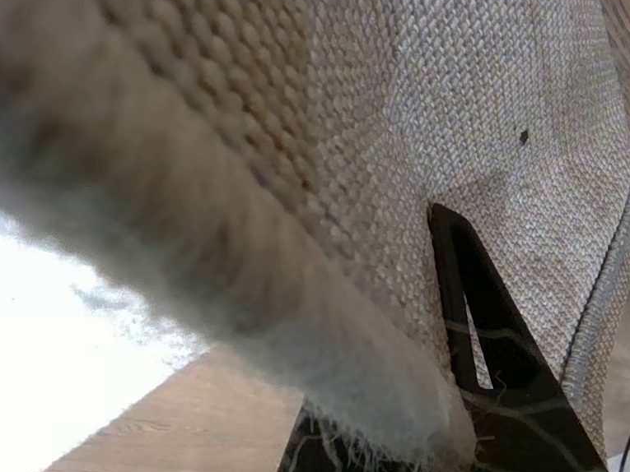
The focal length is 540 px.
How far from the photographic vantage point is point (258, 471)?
785 mm

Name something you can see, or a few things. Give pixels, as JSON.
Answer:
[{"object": "beige woven backing", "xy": [467, 72]}]

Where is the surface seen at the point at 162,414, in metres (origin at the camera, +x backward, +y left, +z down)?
(-0.560, 0.153, 0.183)

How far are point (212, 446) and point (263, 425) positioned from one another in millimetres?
77

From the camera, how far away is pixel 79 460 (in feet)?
2.042

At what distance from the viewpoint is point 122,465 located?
0.667 metres

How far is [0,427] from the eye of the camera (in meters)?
0.515

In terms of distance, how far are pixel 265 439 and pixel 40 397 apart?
0.943 feet

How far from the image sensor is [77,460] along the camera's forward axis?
0.621m

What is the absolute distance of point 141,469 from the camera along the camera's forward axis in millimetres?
689

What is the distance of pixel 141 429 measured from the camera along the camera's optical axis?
58.2cm

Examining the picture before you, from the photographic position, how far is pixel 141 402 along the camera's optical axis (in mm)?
528

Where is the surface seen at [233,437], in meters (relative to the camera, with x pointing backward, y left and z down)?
(-0.655, 0.096, 0.243)
